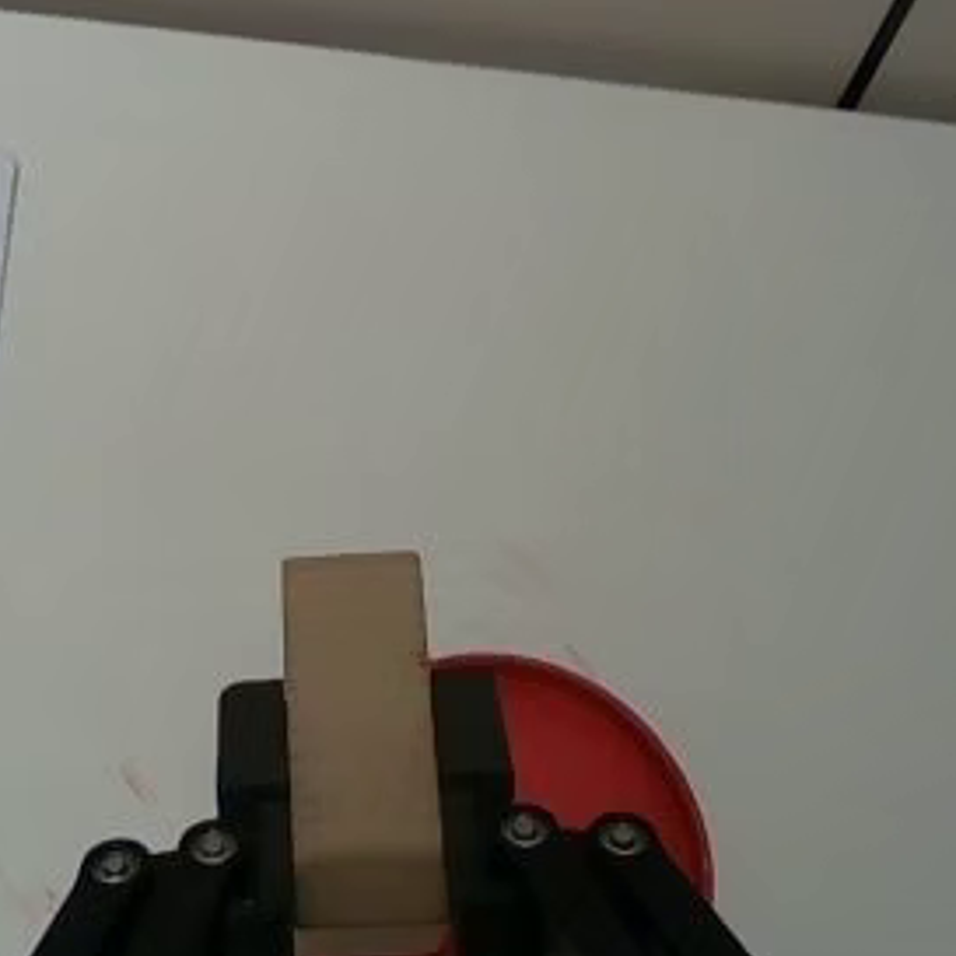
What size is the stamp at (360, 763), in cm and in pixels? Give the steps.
Real size ≈ 4.7 cm
Edges: (346, 553), (374, 955)
Size in the image = √((374 − 346)² + (955 − 553)²) = 403 px
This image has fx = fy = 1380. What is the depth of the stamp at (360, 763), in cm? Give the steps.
Distance from the camera = focal length × real size ÷ size in the image = 1380 × 4.7 ÷ 403 = 16.1 cm
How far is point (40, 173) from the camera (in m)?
0.274
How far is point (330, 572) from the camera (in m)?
0.172
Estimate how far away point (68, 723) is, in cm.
22.5
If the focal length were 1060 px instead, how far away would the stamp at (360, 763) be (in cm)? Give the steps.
Distance from the camera = focal length × real size ÷ size in the image = 1060 × 4.7 ÷ 403 = 12.4 cm
